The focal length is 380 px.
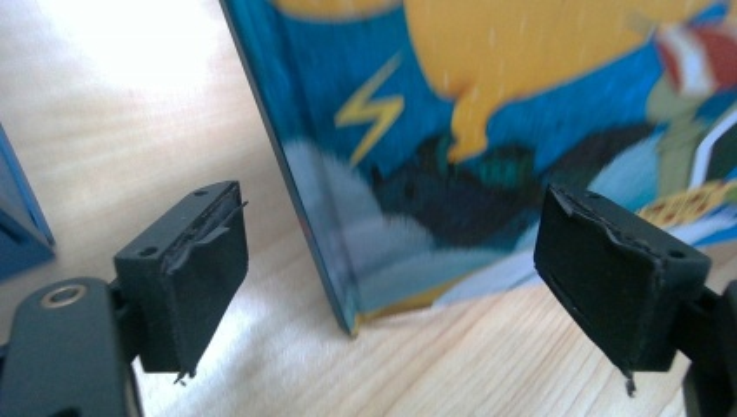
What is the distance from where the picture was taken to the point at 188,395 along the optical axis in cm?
11.9

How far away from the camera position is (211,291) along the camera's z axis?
8.1 cm

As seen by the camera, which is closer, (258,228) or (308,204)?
(308,204)

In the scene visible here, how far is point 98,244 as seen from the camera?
0.454 ft

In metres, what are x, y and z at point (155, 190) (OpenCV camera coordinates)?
(-0.087, -0.008, 0.154)

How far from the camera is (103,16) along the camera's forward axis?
198mm

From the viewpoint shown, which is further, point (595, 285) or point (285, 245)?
point (285, 245)

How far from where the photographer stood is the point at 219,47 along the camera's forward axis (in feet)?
0.663

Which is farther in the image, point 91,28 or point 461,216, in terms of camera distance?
point 91,28

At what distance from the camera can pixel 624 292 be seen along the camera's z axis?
74 millimetres

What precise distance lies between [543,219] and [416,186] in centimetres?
3.4

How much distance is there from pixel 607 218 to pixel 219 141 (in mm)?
153

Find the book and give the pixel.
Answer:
[487, 131]

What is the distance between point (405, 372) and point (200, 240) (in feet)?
0.298

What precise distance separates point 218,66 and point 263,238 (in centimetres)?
10.3

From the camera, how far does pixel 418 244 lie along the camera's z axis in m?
0.119

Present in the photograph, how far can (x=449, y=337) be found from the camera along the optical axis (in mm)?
144

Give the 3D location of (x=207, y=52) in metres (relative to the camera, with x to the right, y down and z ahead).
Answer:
(-0.085, -0.083, 0.199)
